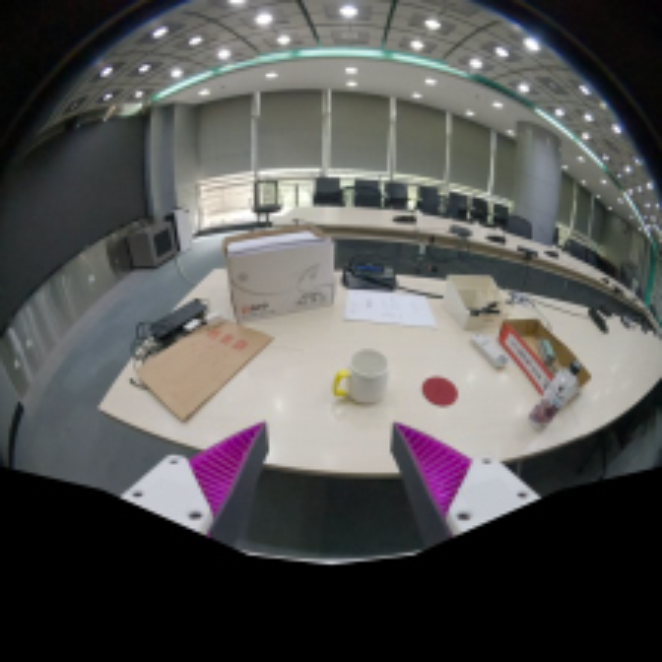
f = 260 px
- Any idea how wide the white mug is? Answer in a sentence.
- Measured across, the white mug comes to 0.098 m.
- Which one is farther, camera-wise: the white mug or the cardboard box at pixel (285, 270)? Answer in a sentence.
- Of the white mug and the cardboard box at pixel (285, 270), the one with the larger depth is the cardboard box.
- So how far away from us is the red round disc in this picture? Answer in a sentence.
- Seen from the camera, the red round disc lies at a depth of 0.552 m.
